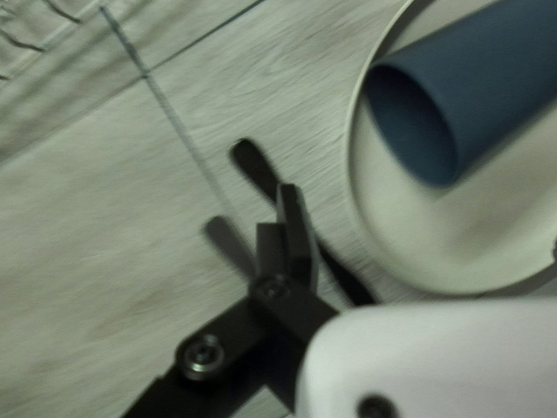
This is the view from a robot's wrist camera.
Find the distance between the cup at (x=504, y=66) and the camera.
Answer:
0.289m
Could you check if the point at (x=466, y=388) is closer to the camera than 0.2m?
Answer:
Yes
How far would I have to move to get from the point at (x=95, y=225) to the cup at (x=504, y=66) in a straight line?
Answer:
0.284m
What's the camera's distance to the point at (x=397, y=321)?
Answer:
0.084m
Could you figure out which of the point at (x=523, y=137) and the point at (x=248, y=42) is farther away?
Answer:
The point at (x=523, y=137)
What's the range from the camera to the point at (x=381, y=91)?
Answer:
0.329m
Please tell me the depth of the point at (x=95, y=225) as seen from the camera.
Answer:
0.312m
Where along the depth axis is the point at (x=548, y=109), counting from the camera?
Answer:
0.373m
